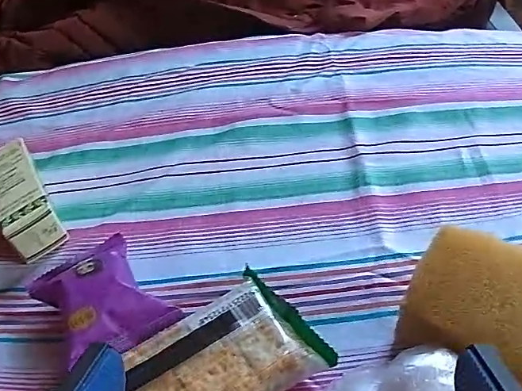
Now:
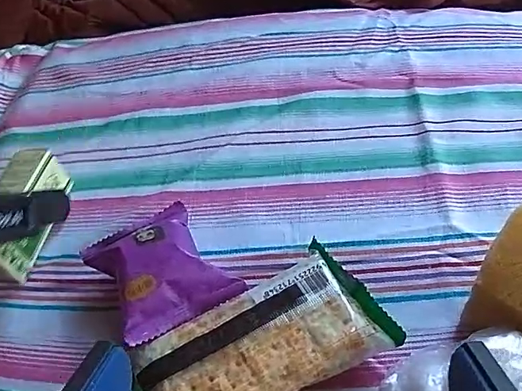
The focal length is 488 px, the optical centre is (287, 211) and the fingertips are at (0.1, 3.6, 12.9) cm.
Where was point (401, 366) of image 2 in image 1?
[334, 385]
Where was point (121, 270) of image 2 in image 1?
[64, 301]
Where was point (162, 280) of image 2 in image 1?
[102, 311]
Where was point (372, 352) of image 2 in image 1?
[307, 374]
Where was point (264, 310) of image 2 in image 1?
[200, 337]
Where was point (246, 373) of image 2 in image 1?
out of view
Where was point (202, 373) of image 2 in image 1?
out of view
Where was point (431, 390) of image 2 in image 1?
out of view
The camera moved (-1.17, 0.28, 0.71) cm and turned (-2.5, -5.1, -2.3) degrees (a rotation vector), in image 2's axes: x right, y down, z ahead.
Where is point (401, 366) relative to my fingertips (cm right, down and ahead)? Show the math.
Same point in image 1: (334, 385)
Lens distortion: too large to triangulate
Depth ≈ 18.0 cm
Right of the camera ≈ 4.4 cm
Down from the camera ≈ 6.0 cm
Offset = (right, down, depth) - fingertips = (4.4, 6.0, 18.0) - (0.1, 3.6, 12.9) = (4.3, 2.4, 5.1) cm
Between the fingers? no
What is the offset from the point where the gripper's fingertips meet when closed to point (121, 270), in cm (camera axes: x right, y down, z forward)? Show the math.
Same point in image 1: (64, 301)
Lens distortion: too large to triangulate
Depth ≈ 20.3 cm
Right of the camera ≈ -7.2 cm
Down from the camera ≈ 2.6 cm
Offset = (right, down, depth) - fingertips = (-7.2, 2.6, 20.3) - (0.1, 3.6, 12.9) = (-7.3, -1.0, 7.4) cm
Between the fingers? no
